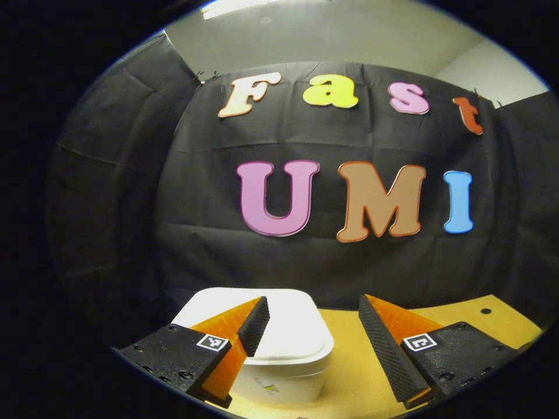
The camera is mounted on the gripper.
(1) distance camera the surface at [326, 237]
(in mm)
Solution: Roughly 627 millimeters.
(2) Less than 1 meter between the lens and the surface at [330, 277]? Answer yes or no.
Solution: Yes.
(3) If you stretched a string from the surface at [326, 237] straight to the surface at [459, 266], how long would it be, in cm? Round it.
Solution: Roughly 60 centimeters.
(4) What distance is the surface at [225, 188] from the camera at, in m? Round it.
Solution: Roughly 0.72 meters.
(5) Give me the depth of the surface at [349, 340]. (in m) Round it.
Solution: Roughly 0.38 meters.
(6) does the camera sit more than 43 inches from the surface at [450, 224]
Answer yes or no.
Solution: No.
